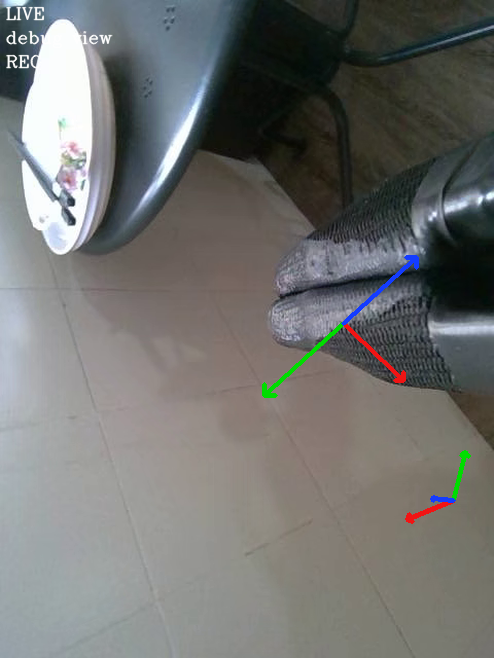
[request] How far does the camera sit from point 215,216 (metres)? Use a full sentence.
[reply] Point 215,216 lies at roughly 0.88m from the camera.
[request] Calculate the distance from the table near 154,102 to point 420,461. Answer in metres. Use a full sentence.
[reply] Point 420,461 lies at a distance from the table near 154,102 of about 0.61m.
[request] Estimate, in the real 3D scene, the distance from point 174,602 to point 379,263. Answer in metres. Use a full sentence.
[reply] Taking depth into account, point 174,602 and point 379,263 are 0.39m apart.
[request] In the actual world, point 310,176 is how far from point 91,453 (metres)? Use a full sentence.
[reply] The segment joining point 310,176 and point 91,453 has a length of 0.92m.
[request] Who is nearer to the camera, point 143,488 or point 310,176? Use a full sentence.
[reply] Looking at point 143,488 and point 310,176, what sits nearer the lens is point 143,488.
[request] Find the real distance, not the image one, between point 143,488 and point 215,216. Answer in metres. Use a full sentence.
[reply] As the crow flies, point 143,488 to point 215,216 is 0.60m.
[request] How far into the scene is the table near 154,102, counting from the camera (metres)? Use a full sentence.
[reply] The image puts the table near 154,102 at a depth of 0.33m.
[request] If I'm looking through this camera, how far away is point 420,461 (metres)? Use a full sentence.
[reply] Point 420,461 lies at roughly 0.65m from the camera.
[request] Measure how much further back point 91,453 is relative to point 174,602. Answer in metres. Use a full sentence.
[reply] Behind point 174,602, at a greater camera distance, sits point 91,453, by 0.06m.
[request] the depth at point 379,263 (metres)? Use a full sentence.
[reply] The depth of point 379,263 is 0.06m.
